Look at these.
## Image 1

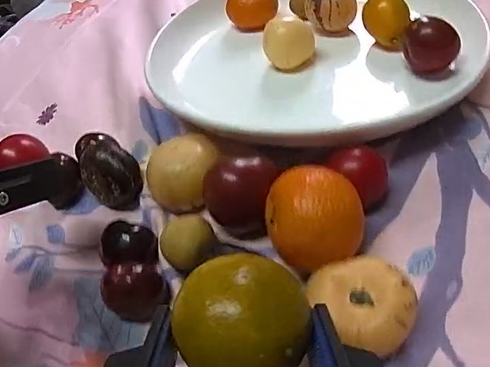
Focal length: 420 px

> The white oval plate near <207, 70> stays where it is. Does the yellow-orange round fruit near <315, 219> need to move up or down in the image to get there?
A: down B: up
B
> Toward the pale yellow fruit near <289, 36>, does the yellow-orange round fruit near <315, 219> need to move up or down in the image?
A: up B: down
A
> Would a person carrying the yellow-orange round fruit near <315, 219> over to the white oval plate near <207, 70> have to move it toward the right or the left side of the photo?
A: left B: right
A
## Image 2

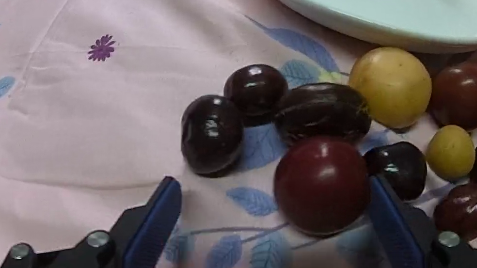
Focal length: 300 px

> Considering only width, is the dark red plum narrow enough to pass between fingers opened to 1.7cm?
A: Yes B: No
B
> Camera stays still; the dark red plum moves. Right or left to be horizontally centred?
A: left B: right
A
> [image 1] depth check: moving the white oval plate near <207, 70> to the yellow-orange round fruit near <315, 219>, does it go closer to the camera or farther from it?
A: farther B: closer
B
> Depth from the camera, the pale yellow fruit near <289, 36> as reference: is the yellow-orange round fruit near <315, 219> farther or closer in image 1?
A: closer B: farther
A
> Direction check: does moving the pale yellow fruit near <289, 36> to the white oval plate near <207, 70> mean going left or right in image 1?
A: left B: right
A
